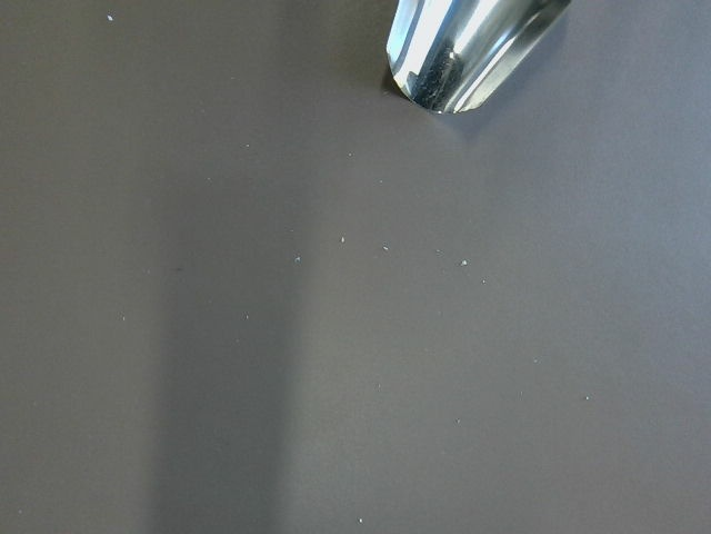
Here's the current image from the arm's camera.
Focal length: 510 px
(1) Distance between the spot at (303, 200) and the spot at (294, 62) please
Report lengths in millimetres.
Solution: 88
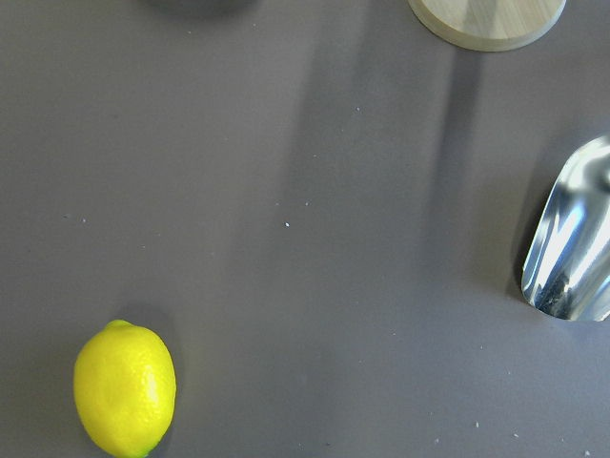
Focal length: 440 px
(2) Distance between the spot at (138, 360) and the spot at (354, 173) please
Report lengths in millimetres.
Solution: 216
